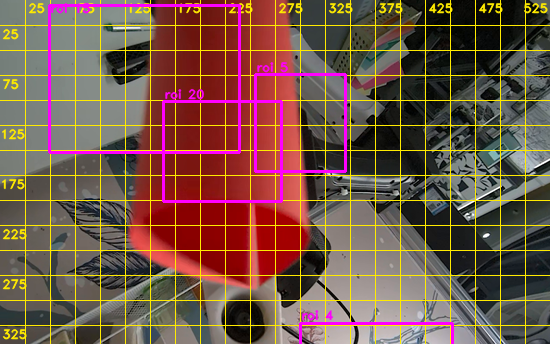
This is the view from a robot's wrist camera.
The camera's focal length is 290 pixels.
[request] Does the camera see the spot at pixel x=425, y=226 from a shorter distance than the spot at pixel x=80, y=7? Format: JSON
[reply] {"result": false}
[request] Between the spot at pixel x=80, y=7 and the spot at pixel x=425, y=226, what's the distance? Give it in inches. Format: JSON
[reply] {"result_in": 38}
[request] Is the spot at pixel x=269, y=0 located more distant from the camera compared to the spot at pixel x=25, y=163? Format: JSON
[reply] {"result": false}
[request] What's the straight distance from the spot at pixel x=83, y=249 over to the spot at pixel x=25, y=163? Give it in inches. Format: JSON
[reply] {"result_in": 8}
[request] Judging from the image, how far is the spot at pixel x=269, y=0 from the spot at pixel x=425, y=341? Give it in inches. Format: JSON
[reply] {"result_in": 32}
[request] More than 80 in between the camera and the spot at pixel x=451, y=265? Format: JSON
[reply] {"result": false}
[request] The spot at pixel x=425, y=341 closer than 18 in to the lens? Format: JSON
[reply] {"result": false}
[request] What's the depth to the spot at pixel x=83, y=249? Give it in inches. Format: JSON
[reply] {"result_in": 22}
